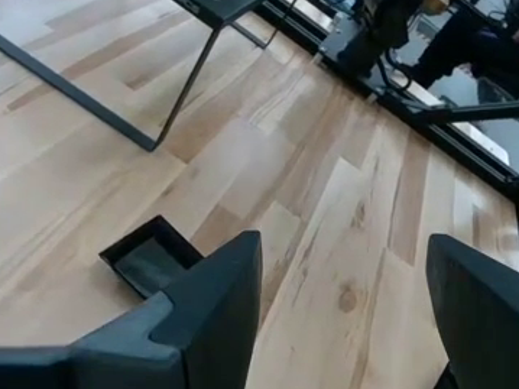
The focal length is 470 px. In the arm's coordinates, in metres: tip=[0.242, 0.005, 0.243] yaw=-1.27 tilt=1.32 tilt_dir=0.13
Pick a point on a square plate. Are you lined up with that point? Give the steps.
Square plate: at (151, 256)
Spot straight below the gripper: below the picture
Offset right in the picture ≈ -0.013 m
Offset up in the picture ≈ 0.170 m
Picture right, in the arm's axes = (cos(yaw), sin(yaw)) = (cos(-1.27), sin(-1.27)) = (0.296, -0.955)
Picture up, in the arm's axes = (-sin(yaw), cos(yaw)) = (0.955, 0.296)
Move = offset right · picture right + offset up · picture up = -0.013 · (0.296, -0.955) + 0.170 · (0.955, 0.296) = (0.159, 0.063) m
New position = tip + move = (0.242, 0.005) + (0.159, 0.063) = (0.401, 0.068) m
Distance to move = √(0.159² + 0.063²) = 0.171 m
Lined up (within 0.02 m)? 0.171 ≥ 0.02, so no
